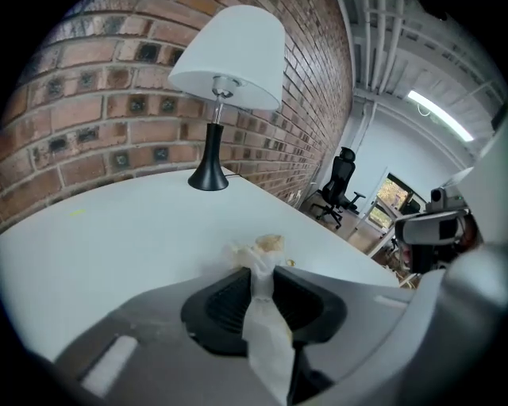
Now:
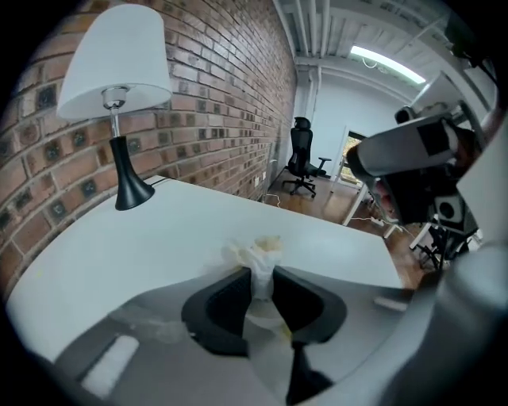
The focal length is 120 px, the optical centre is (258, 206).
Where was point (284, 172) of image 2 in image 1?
[315, 195]
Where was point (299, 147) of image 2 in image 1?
[338, 176]
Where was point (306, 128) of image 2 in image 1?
[350, 160]
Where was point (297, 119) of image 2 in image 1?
[343, 149]
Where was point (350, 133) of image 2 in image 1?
[389, 175]
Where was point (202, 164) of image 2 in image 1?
[258, 169]
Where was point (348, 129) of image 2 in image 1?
[388, 171]
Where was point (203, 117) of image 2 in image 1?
[272, 129]
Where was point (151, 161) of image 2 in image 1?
[222, 153]
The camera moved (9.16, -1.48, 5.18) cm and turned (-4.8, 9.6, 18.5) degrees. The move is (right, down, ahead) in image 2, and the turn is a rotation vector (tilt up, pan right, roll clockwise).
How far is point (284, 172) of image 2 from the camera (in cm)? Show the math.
Match in image 1: (315, 195)
Lens distortion: small
With the camera's turn undone = (315, 195) rotated by (4.8, -9.6, -18.5) degrees = (285, 172)
Parallax in x = 285 - 284 = 1 px, too small to triangulate
Depth by eye ≈ 279.7 cm
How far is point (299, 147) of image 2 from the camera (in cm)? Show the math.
Match in image 1: (338, 176)
Lens distortion: too large to triangulate
Depth by eye ≈ 160.0 cm
